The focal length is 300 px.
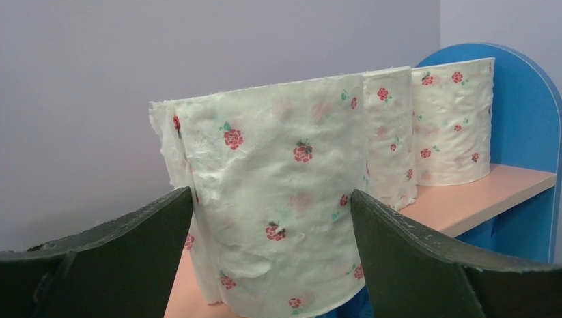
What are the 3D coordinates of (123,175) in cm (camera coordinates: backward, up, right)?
(-34.8, -1.9, -18.7)

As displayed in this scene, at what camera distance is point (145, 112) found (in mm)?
350

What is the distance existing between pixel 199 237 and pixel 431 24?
605 mm

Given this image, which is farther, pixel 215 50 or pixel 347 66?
pixel 347 66

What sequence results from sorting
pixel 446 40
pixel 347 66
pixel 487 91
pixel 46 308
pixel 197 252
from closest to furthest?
pixel 46 308 → pixel 197 252 → pixel 487 91 → pixel 347 66 → pixel 446 40

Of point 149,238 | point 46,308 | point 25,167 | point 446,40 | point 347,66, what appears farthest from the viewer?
point 446,40

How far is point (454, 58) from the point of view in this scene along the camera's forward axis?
1.098ft

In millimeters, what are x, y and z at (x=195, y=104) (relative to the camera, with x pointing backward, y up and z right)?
(-125, 23, -36)

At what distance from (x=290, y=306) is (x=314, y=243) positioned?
0.035m

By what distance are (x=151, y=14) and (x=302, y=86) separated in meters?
0.298

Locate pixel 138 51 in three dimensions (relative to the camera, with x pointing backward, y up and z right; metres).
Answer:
(-0.336, 0.123, -0.163)

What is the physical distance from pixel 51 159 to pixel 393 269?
0.356 m

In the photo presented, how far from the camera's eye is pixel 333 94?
12.7 cm

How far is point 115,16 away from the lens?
0.319 m

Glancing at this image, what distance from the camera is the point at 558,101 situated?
0.886 ft

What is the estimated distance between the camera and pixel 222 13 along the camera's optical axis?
1.225 feet

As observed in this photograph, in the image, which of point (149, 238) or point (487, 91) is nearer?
point (149, 238)

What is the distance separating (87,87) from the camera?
0.317 meters

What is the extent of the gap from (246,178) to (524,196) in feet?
0.874

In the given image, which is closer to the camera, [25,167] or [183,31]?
[25,167]

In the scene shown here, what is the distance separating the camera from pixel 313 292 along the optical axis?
14.4cm

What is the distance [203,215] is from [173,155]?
3.3 centimetres

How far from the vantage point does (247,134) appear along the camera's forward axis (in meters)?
0.122
